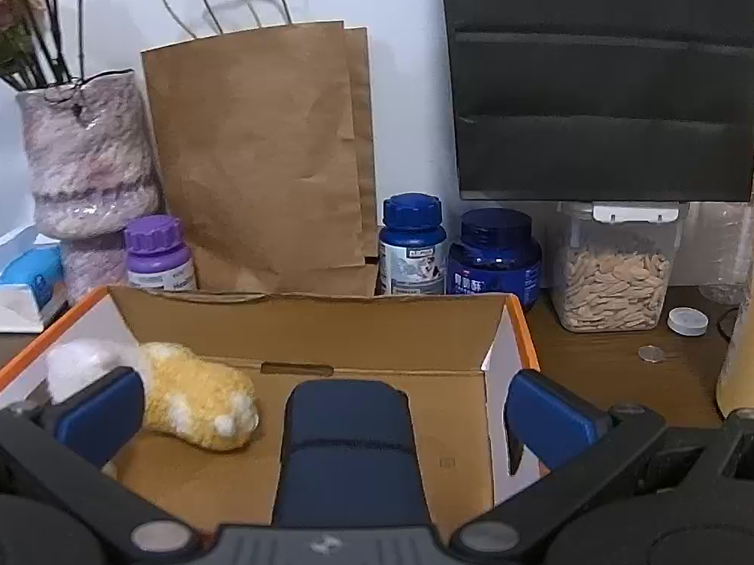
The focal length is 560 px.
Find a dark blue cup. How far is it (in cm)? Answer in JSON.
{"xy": [346, 451], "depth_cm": 26.2}
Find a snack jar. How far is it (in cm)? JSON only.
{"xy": [613, 267], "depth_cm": 41.8}
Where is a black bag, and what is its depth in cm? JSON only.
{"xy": [598, 0], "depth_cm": 34.6}
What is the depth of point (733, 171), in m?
0.351
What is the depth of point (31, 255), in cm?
54.7
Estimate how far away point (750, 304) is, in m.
0.285
